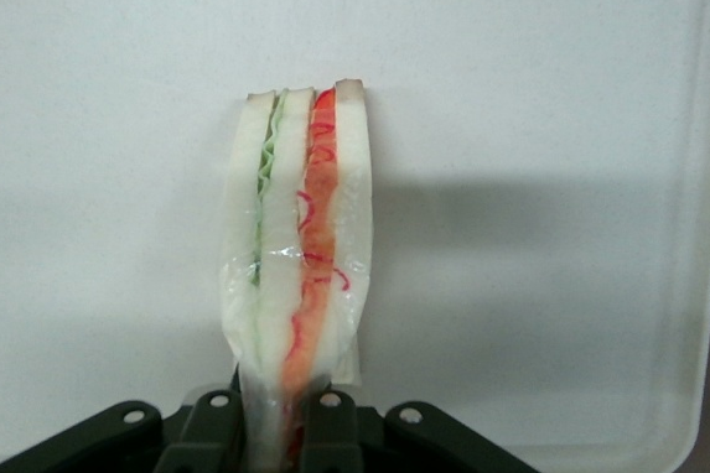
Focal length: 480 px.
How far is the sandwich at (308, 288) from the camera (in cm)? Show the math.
Actual size ~ 4.4 cm
Edges: (220, 283), (367, 292)
Apparent size = sqrt((367 - 220)**2 + (292 - 283)**2) = 147 px
Distance = focal length * actual size / apparent size = 480 * 4.4 / 147 = 14.4 cm
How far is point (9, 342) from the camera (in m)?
0.24
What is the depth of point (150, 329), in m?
0.23
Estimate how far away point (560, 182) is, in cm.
20.5
